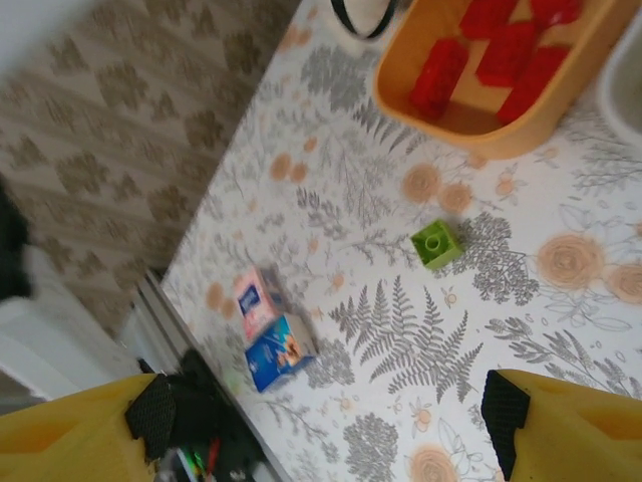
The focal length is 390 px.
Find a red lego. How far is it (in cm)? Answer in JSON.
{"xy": [485, 15], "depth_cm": 34.9}
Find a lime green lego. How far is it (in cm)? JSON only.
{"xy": [435, 243], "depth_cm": 34.1}
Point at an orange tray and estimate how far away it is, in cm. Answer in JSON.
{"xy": [468, 125], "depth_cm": 35.8}
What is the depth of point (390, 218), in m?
0.39
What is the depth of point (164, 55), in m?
0.58
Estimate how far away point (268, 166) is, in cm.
54.6
